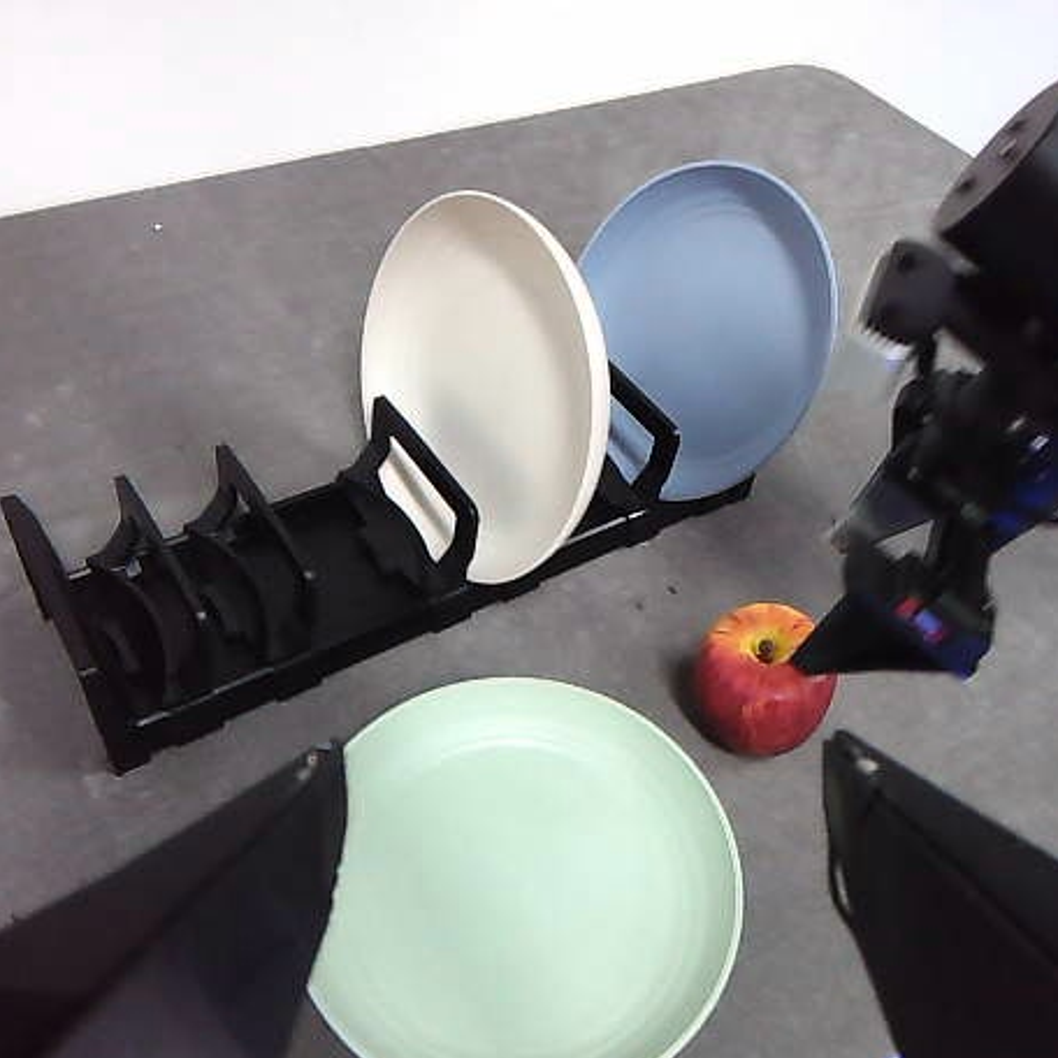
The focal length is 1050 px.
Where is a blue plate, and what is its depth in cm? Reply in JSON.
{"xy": [706, 272], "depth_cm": 63.0}
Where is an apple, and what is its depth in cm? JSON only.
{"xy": [759, 701], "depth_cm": 52.0}
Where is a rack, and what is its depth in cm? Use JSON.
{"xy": [203, 625], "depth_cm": 47.9}
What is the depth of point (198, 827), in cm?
10.5
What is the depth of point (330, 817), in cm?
12.1
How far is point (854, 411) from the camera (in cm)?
75.0
